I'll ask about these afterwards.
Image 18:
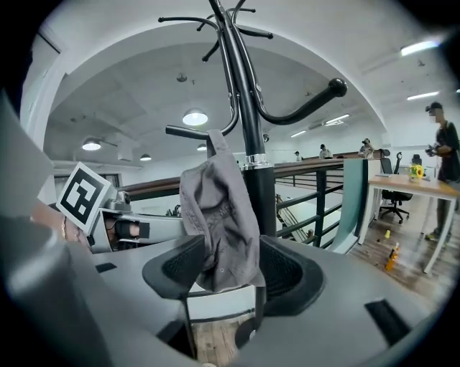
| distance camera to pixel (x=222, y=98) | 2.81 m |
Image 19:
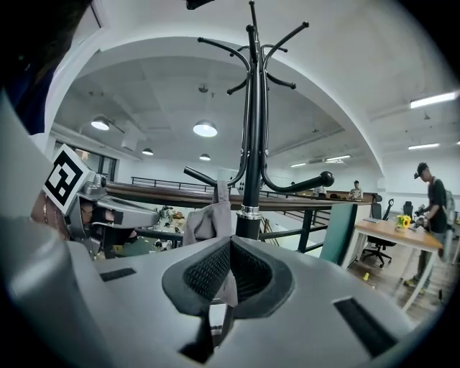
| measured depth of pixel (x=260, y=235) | 0.59 m |
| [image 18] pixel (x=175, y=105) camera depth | 2.61 m |
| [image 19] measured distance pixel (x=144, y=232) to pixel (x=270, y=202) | 0.69 m |
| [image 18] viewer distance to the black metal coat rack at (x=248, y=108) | 0.15 m |
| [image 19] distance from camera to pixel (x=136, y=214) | 0.12 m |
